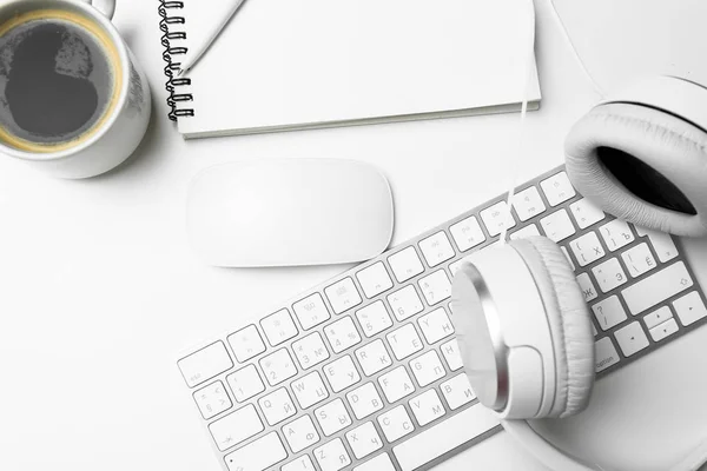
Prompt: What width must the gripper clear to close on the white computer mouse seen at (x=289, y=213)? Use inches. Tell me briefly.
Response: About 2.3 in across.

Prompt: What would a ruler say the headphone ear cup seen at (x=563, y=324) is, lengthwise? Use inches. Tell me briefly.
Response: 3.4 in end to end.

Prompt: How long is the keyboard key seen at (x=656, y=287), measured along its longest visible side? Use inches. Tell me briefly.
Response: I'd put the keyboard key seen at (x=656, y=287) at 1.5 in.

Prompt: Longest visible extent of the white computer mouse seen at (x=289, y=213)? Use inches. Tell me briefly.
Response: Roughly 4.4 in at its longest.

